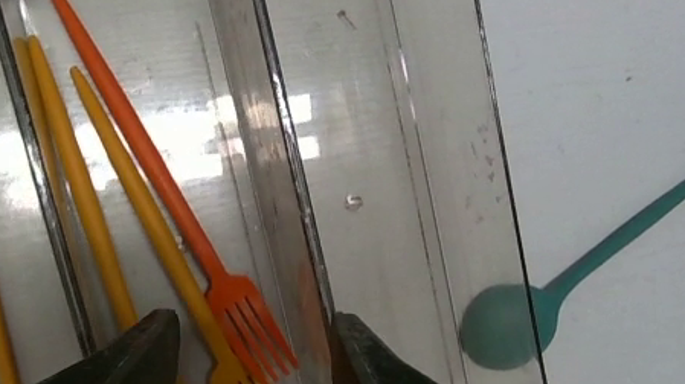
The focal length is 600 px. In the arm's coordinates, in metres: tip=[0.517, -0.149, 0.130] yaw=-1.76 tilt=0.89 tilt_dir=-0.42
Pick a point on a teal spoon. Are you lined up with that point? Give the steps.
Teal spoon: pixel (496, 322)
Going straight down, the gripper lands at: (198, 294)
Error right in the picture ≈ 0.124 m
Error up in the picture ≈ -0.013 m
Picture right, in the arm's axes = (cos(yaw), sin(yaw)) = (cos(-1.76), sin(-1.76)) = (-0.188, -0.982)
Picture up, in the arm's axes = (-sin(yaw), cos(yaw)) = (0.982, -0.188)
Move = error right × picture right + error up × picture up = 0.124 × (-0.188, -0.982) + (-0.013) × (0.982, -0.188) = (-0.036, -0.119) m
New position = tip + move = (0.517, -0.149) + (-0.036, -0.119) = (0.481, -0.268) m
Length of the move = √((-0.036)² + (-0.119)²) = 0.124 m
Lined up (within 0.02 m)? 0.124 ≥ 0.02, so no
